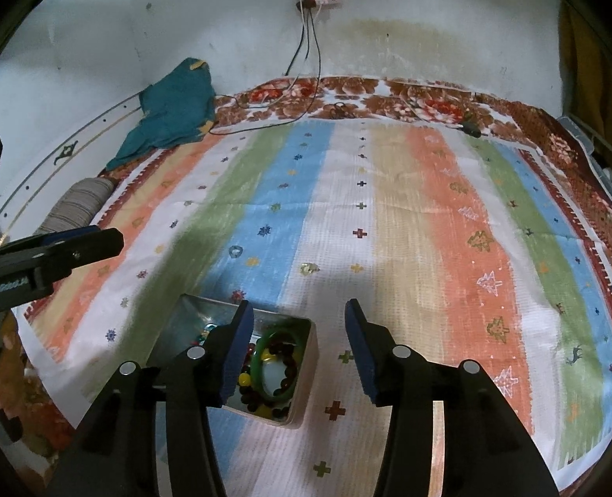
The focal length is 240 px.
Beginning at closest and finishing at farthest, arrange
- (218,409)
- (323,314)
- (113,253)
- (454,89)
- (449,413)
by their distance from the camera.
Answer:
(449,413), (113,253), (218,409), (323,314), (454,89)

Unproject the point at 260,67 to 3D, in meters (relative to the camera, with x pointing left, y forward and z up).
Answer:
(0.193, 0.810, 0.777)

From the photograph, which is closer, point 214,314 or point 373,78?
point 214,314

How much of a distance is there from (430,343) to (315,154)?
436mm

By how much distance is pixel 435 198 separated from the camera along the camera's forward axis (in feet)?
1.19

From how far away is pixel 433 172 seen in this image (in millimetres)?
416

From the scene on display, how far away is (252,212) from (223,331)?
33.3 cm

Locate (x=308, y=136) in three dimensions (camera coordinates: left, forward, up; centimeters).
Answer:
(-0.8, 58.0, 29.2)

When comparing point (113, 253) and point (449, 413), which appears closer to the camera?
point (449, 413)

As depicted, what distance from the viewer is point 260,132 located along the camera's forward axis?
2.100 ft

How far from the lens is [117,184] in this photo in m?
0.60

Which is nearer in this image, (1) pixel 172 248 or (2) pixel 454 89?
(1) pixel 172 248

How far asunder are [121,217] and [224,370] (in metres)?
0.60

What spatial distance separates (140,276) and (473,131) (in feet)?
3.00

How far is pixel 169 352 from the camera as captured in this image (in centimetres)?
19.9

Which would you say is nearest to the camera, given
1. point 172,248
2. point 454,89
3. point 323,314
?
point 323,314

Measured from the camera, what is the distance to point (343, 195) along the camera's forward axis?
1.288 ft

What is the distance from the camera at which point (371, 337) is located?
3.48 inches

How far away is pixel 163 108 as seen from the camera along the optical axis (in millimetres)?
734

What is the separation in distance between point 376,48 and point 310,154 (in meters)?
0.64

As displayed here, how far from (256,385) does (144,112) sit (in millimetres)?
1304

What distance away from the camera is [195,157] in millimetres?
602

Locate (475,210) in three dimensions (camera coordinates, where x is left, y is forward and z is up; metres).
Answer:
(-0.290, 0.335, 0.065)
